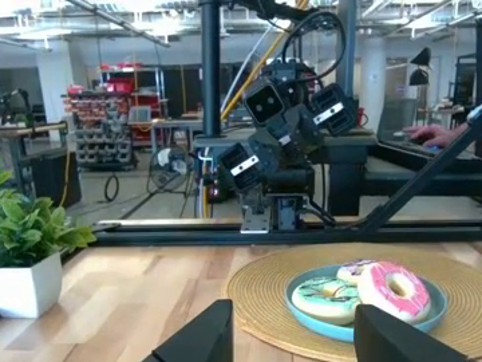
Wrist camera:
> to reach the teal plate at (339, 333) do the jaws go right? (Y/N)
Y
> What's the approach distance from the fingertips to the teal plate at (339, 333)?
The teal plate at (339, 333) is 0.243 meters ahead.
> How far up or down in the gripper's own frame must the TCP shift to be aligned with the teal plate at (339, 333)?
Go 0.151 meters down.
